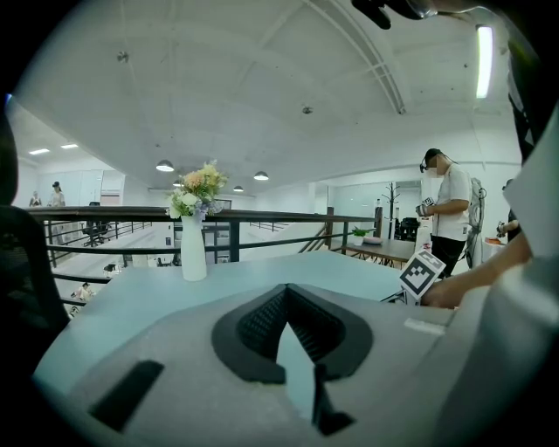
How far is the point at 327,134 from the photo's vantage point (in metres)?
3.241

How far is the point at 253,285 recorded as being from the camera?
43.6 cm

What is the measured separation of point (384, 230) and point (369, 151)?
6.178 ft

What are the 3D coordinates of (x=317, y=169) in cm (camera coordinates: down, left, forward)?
(-153.2, -100.3, 369.1)

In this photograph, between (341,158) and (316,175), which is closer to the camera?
(341,158)

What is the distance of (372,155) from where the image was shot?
2.500 meters

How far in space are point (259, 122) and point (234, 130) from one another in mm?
788

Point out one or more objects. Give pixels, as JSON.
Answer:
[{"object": "person", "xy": [447, 209]}]

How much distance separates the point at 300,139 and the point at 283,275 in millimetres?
4239

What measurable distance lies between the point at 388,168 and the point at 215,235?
23.364 feet

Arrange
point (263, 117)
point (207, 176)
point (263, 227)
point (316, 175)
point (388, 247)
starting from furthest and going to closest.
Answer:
point (263, 227)
point (316, 175)
point (263, 117)
point (388, 247)
point (207, 176)

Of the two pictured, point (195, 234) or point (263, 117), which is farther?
point (263, 117)

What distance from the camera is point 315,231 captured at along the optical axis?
3.386 meters

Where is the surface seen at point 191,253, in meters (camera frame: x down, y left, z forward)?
(0.114, 0.327, 0.410)

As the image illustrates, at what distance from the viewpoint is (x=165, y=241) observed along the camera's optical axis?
4656 mm

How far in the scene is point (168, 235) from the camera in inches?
188.93

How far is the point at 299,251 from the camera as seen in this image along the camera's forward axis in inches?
119.02

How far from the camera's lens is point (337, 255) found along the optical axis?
0.854m
